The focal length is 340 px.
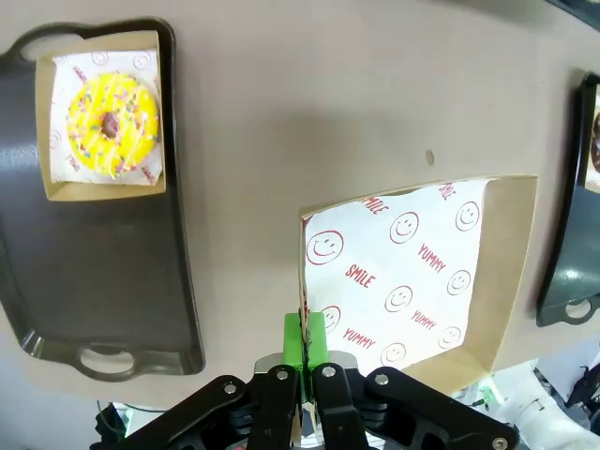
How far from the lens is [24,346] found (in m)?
0.34

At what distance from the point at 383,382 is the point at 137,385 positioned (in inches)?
17.37

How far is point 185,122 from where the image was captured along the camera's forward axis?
0.983 feet

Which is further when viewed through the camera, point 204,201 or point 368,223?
point 204,201

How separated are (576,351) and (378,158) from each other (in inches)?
79.94

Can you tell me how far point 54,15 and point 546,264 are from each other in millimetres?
710

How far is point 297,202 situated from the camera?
1.116 ft

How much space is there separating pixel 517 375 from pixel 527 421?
13.0cm

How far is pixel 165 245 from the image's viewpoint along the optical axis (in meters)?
0.34

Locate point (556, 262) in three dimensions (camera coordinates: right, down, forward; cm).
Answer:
(37.4, 4.9, 39.1)

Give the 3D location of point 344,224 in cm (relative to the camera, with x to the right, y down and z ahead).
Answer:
(2.1, -0.2, 15.5)

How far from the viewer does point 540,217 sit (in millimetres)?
381

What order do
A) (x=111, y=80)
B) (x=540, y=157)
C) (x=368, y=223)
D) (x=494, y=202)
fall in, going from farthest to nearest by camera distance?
1. (x=540, y=157)
2. (x=111, y=80)
3. (x=494, y=202)
4. (x=368, y=223)

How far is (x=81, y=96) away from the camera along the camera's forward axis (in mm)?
240

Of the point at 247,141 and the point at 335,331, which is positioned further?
the point at 247,141

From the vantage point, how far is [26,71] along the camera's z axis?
0.25m

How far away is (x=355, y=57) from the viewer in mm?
294

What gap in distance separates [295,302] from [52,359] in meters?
0.35

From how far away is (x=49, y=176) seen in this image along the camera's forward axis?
264 millimetres

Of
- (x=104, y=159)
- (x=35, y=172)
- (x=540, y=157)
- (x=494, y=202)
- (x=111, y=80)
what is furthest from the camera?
(x=540, y=157)

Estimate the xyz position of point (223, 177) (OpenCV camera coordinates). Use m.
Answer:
(-0.074, -0.050, 0.323)

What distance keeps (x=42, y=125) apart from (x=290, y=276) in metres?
0.30
